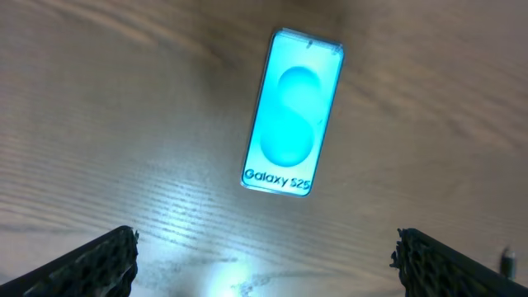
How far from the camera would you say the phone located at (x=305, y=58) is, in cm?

approx. 24.3 centimeters

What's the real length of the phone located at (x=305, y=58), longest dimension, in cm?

approx. 14.8 centimeters

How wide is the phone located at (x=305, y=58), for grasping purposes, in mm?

approx. 68 millimeters

